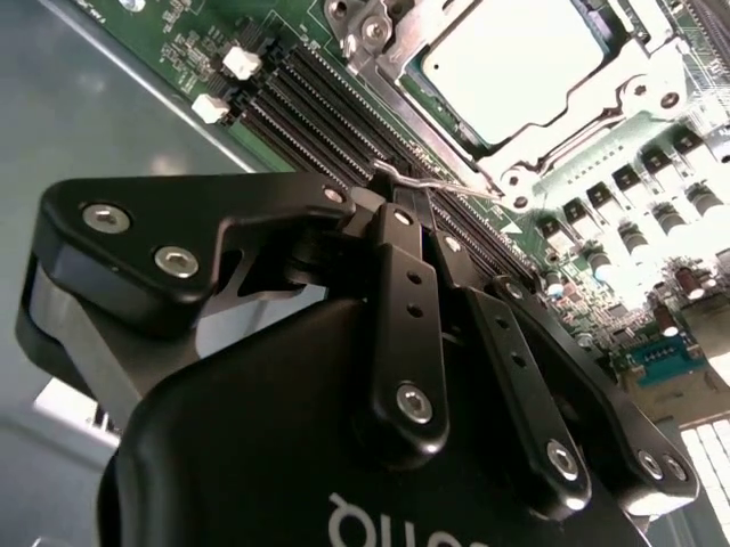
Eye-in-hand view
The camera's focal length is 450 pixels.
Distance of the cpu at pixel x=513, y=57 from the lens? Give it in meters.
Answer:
Roughly 0.138 meters
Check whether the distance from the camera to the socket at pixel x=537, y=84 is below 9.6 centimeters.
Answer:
No
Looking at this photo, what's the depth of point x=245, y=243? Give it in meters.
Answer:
Roughly 0.097 meters
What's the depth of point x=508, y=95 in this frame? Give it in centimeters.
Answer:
Roughly 14.5 centimeters
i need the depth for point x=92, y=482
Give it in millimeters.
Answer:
Roughly 90 millimeters
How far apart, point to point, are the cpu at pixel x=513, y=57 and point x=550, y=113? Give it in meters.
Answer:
Roughly 0.023 meters
